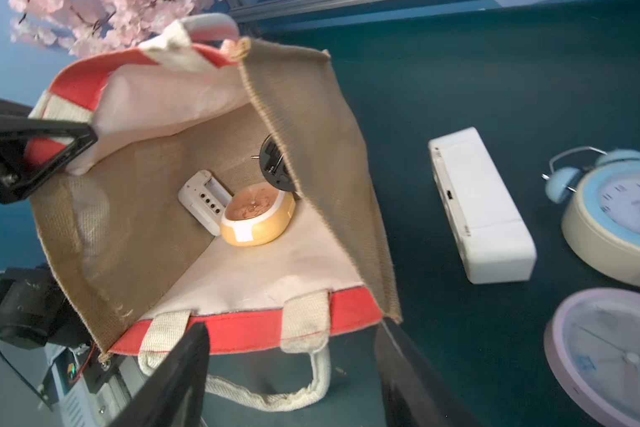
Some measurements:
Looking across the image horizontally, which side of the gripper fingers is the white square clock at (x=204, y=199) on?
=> Left
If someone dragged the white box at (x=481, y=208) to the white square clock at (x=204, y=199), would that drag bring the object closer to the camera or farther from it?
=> Farther
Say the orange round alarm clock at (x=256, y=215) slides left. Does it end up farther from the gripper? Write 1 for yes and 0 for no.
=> 1
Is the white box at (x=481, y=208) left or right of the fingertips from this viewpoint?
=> Right
